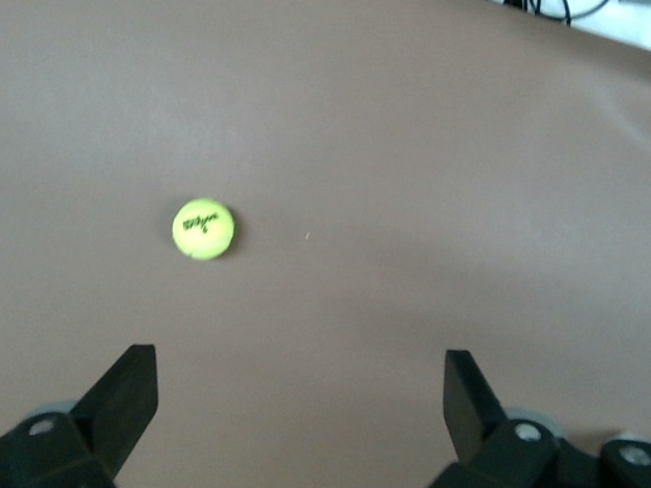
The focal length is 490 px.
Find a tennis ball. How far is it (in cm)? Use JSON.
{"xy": [203, 227], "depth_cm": 54.4}
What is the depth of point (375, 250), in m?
0.615
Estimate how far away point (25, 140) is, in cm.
59.2
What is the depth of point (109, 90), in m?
0.597
